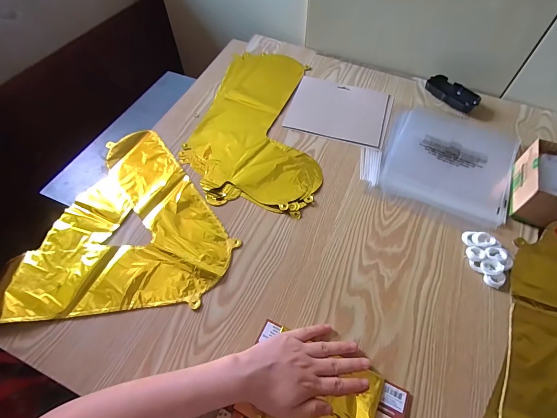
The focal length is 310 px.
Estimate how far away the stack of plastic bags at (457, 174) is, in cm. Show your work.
Endpoints: (388, 142), (510, 184)
Physical size ≈ 24.0 cm
Size in pixels = √((510 − 388)² + (184 − 142)²) = 129 px
Distance from the camera = focal length × physical size ÷ size in pixels = 310 × 24.0 ÷ 129 = 57.7 cm
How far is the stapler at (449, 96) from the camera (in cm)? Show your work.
Endpoints: (428, 79), (475, 107)
Physical size ≈ 11.4 cm
Size in pixels = √((475 − 428)² + (107 − 79)²) = 55 px
Distance from the camera = focal length × physical size ÷ size in pixels = 310 × 11.4 ÷ 55 = 64.3 cm
